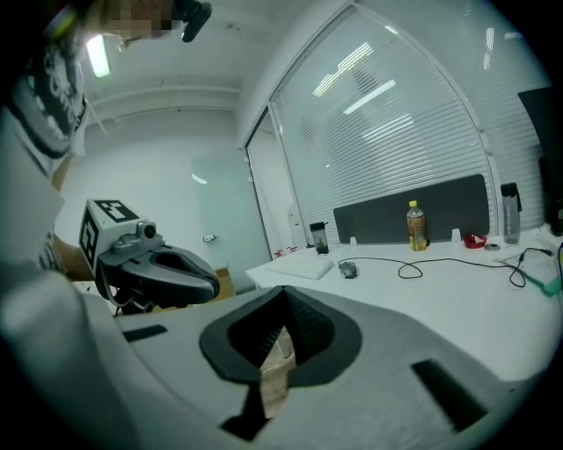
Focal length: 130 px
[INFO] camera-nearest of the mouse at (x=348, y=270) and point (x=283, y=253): The mouse at (x=348, y=270).
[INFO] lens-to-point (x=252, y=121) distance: 159 cm.
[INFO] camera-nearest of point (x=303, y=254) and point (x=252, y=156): Point (x=303, y=254).
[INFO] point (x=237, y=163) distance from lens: 201 cm.
